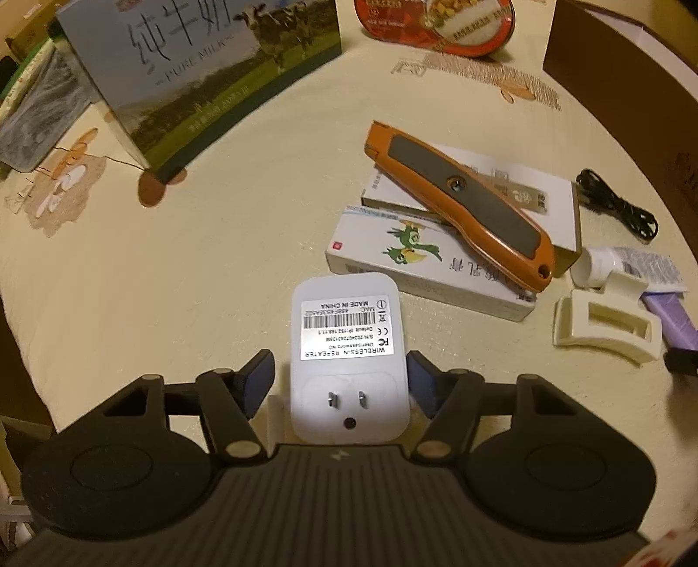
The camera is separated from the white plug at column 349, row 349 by 14 cm.
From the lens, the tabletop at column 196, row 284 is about 22 cm away.
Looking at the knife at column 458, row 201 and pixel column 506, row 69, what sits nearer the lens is the knife at column 458, row 201.
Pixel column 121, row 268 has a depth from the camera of 24 cm.
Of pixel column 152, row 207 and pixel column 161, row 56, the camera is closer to pixel column 161, row 56.
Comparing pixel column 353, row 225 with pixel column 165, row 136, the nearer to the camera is pixel column 353, row 225.
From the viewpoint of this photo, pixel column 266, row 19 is 24 cm away.
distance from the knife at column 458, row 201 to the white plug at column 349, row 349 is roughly 10 cm
